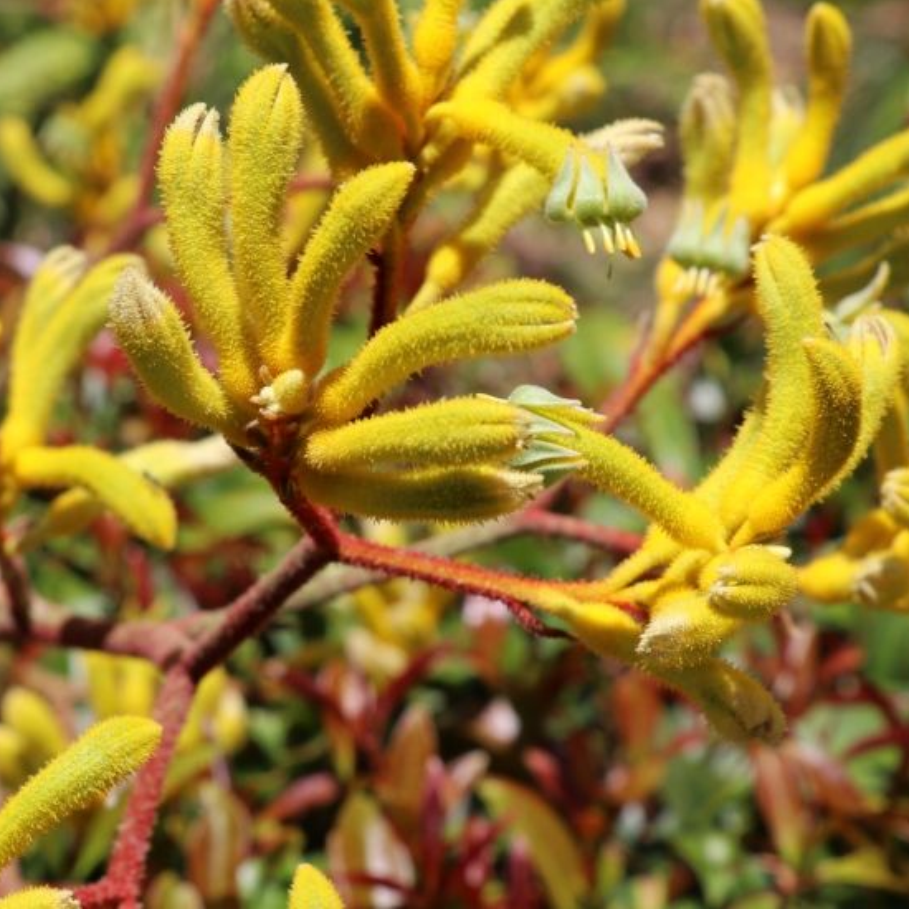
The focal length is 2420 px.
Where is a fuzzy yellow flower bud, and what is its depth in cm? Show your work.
Position in the image: (205, 237)
Edges: (182, 111), (235, 395)
Size in the image = √((235 - 182)² + (395 - 111)²) = 289 px
Real size ≈ 3.5 cm
Distance = focal length × real size / size in the image = 2420 × 3.5 / 289 = 29.3 cm
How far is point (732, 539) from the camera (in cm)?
30.7
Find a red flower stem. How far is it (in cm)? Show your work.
Position in the image: (256, 607)
Edges: (187, 671), (319, 546)
Size in the image = √((319 - 187)² + (671 - 546)²) = 182 px
Real size ≈ 2.4 cm
Distance = focal length × real size / size in the image = 2420 × 2.4 / 182 = 31.9 cm
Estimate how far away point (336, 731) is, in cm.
43.5
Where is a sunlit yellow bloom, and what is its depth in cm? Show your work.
Position in the image: (299, 319)
Edges: (161, 167), (508, 511)
Size in the image = √((508 - 161)² + (511 - 167)²) = 489 px
Real size ≈ 5.9 cm
Distance = focal length × real size / size in the image = 2420 × 5.9 / 489 = 29.2 cm
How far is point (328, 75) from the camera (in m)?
0.313
